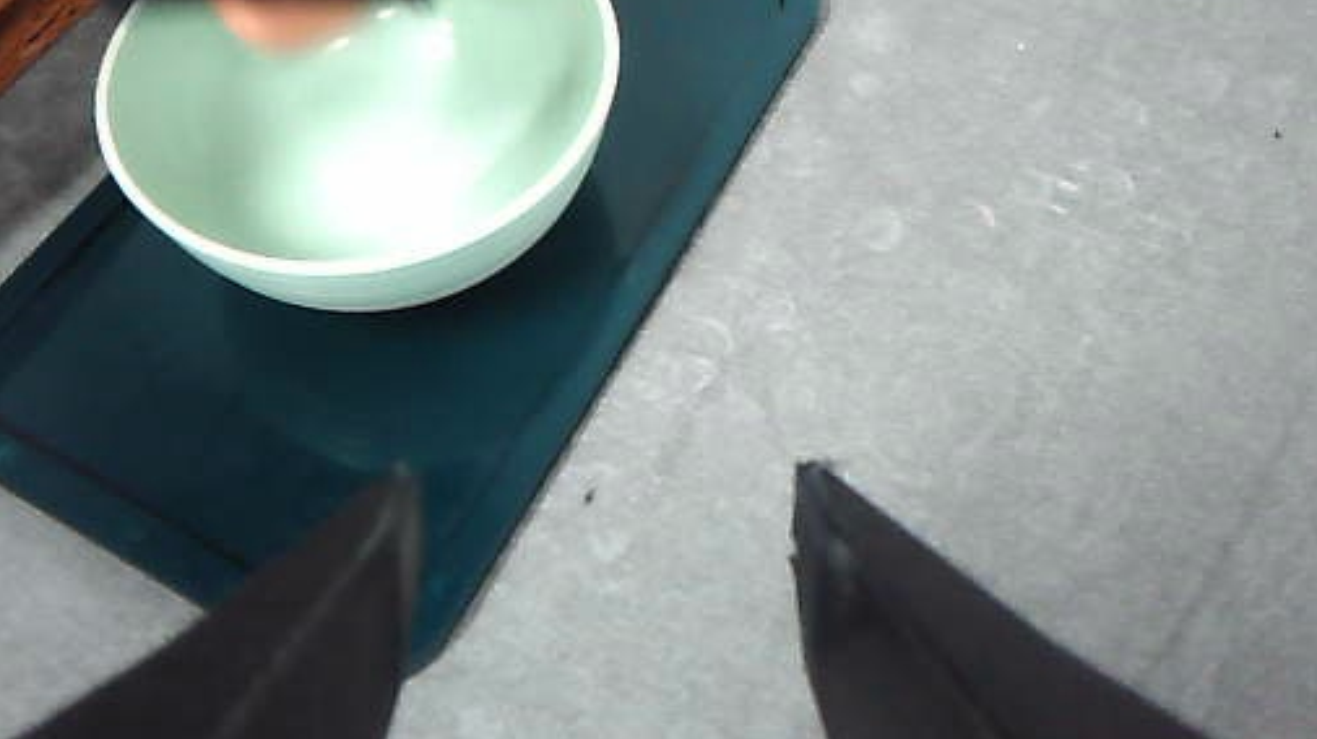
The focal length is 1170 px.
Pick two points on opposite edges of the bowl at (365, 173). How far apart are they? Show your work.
Real size ≈ 12.6 cm
Edges: (138, 209), (616, 21)
Size in the image = √((616 − 138)² + (209 − 21)²) = 514 px
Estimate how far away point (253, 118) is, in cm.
34.5
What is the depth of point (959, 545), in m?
0.295
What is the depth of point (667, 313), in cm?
33.4
